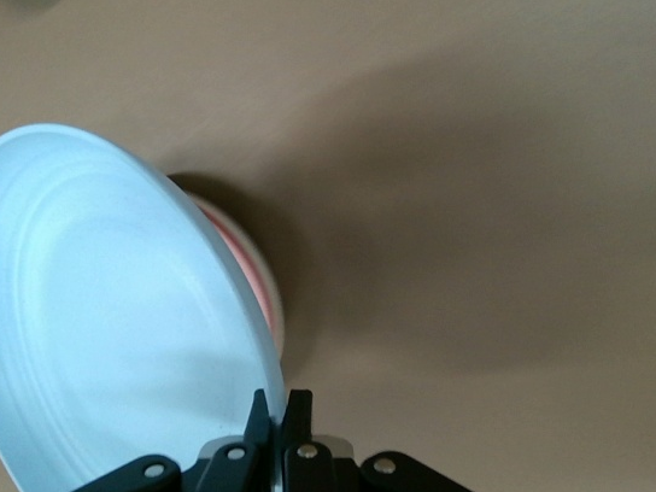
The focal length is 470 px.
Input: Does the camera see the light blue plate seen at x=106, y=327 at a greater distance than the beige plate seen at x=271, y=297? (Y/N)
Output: N
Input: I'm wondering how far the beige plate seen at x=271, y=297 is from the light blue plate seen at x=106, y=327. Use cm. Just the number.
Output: 15.2
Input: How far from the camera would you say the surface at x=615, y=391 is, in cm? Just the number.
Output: 30.1
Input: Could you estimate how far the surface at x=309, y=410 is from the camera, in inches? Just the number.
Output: 5.7
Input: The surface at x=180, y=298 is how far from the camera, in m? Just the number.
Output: 0.185
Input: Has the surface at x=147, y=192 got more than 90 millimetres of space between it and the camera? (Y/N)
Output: Y
